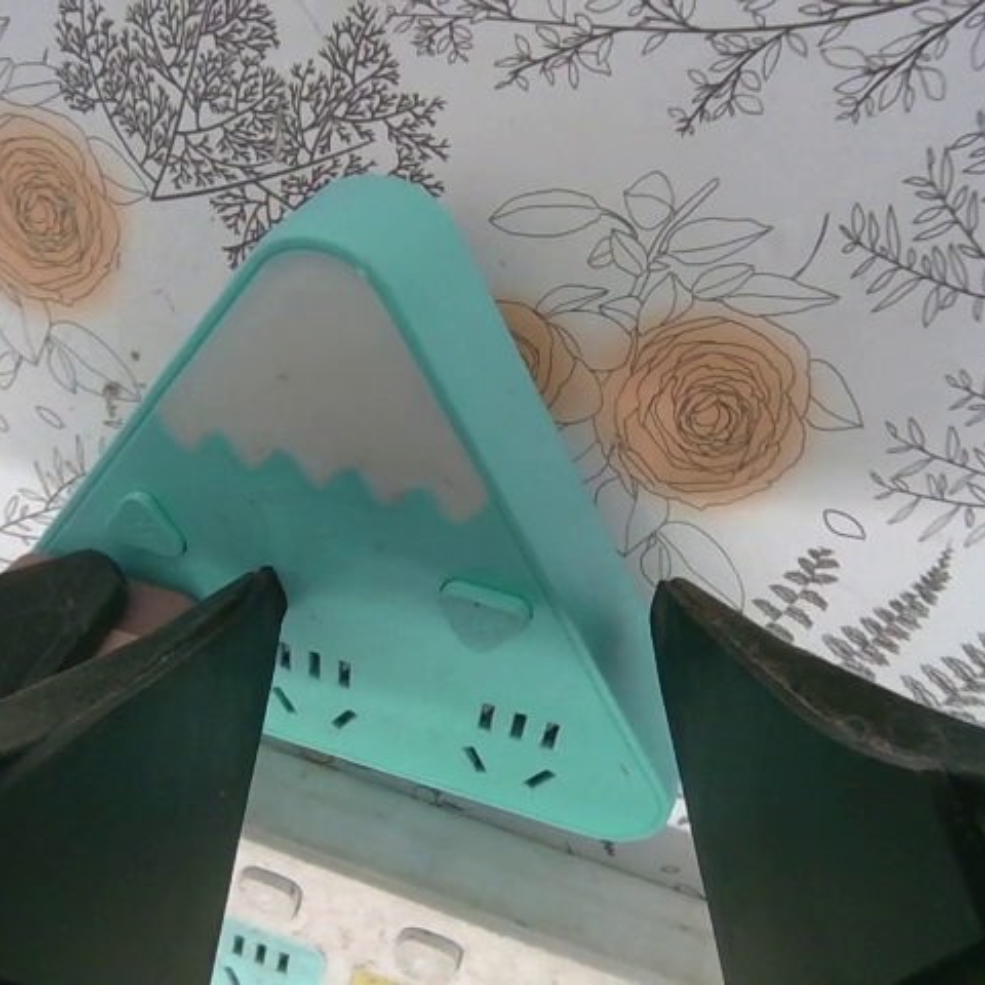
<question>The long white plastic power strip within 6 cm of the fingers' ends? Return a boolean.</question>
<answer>false</answer>
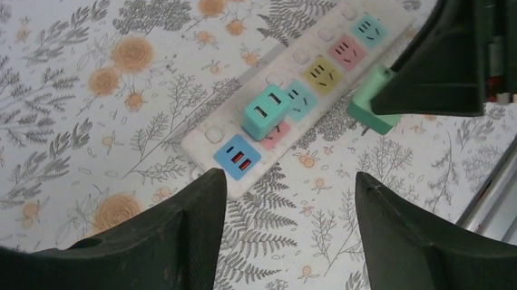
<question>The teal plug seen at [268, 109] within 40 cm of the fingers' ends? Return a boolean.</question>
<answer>true</answer>
